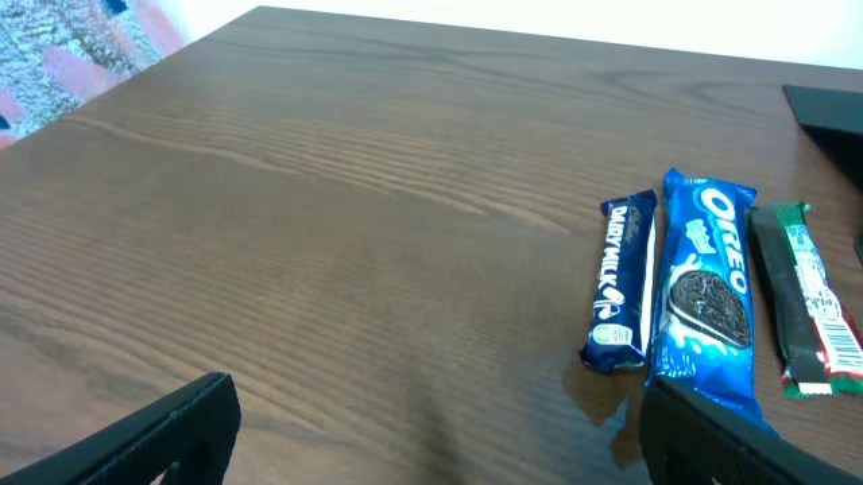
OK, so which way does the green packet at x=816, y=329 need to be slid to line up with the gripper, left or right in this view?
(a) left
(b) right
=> a
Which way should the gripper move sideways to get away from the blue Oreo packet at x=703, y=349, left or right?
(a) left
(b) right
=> a
